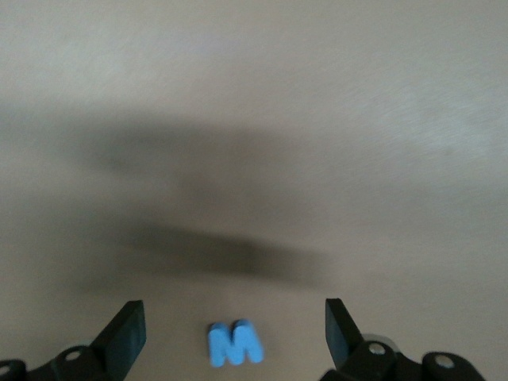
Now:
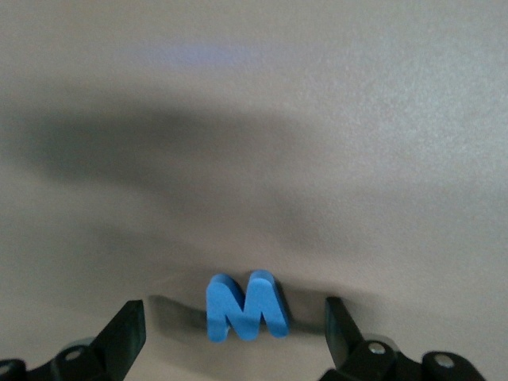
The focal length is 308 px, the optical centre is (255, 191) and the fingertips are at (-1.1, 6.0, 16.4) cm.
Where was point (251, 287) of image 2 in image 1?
[238, 331]
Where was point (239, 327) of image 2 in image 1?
[231, 356]
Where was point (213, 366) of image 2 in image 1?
[212, 379]
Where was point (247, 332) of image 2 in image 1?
[236, 359]
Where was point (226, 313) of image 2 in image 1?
[222, 348]
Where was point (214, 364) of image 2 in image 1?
[213, 378]
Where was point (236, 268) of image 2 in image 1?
[227, 318]
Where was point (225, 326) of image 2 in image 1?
[222, 357]
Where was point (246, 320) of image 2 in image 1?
[236, 352]
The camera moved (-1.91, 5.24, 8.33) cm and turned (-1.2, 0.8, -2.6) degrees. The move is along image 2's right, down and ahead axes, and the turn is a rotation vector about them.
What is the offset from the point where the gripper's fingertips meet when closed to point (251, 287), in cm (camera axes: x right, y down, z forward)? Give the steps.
Match in image 1: (238, 331)
Lens distortion: small
Without the rotation = (238, 331) rotated by (1.2, -0.8, 2.6) degrees = (228, 322)
Parallax in y = 322 - 287 = 35 px
Pixels from centre = 322 - 191 = 131 px
Depth = (focal length * move down - pixels from centre * move ahead) / parallax = (308 * 5.24 - 131 * 8.33) / 35 = (1613.92 - 1091.23) / 35 = 522.69 / 35 = 14.9 cm
Right of the camera = (x - centre x) * depth / focal length = (251 - 255) * 14.9 / 308 = -0.2 cm
Down from the camera = (y - centre y) * depth / focal length = (287 - 191) * 14.9 / 308 = 4.6 cm
Offset = (right, down, depth) - fingertips = (-0.2, 4.6, 14.9) - (-1.1, 6.0, 16.4) = (0.9, -1.4, -1.5) cm
Between the fingers? maybe
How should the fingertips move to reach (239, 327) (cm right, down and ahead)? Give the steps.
Match in image 1: (231, 356)
Lens distortion: small
Without the rotation = (231, 356) rotated by (1.2, -0.8, 2.6) degrees = (220, 347)
Parallax in y = 347 - 327 = 20 px
Pixels from centre = 347 - 191 = 156 px
Depth = (focal length * move down - pixels from centre * move ahead) / parallax = (308 * 5.24 - 156 * 8.33) / 20 = (1613.92 - 1299.48) / 20 = 314.44 / 20 = 15.7 cm
Right of the camera = (x - centre x) * depth / focal length = (239 - 255) * 15.7 / 308 = -0.8 cm
Down from the camera = (y - centre y) * depth / focal length = (327 - 191) * 15.7 / 308 = 6.9 cm
Offset = (right, down, depth) - fingertips = (-0.8, 6.9, 15.7) - (-1.1, 6.0, 16.4) = (0.3, 0.9, -0.7) cm
Between the fingers? yes
